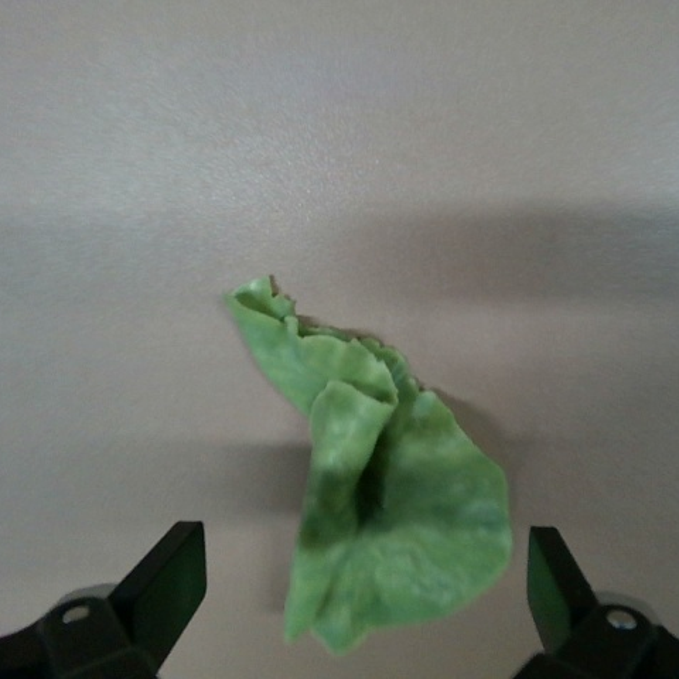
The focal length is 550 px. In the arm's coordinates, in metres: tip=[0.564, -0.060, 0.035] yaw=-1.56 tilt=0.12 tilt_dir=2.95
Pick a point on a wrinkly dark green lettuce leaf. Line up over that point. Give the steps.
Wrinkly dark green lettuce leaf: pixel (378, 488)
Going straight down, the gripper lands at: (374, 506)
Gap right in the image ≈ 0.001 m
Gap up in the image ≈ 0.007 m
Image right, in the arm's axes = (cos(yaw), sin(yaw)) = (cos(-1.56), sin(-1.56)) = (0.011, -1.000)
Image up, in the arm's axes = (-sin(yaw), cos(yaw)) = (1.000, 0.011)
Move = gap right * image right + gap up * image up = 0.001 * (0.011, -1.000) + 0.007 * (1.000, 0.011) = (0.007, -0.001) m
New position = tip + move = (0.564, -0.060) + (0.007, -0.001) = (0.571, -0.061) m
Length of the move = sqrt(0.007^2 + (-0.001)^2) = 0.007 m
Lined up before the move (within 0.02 m)? 0.007 < 0.02, so yes
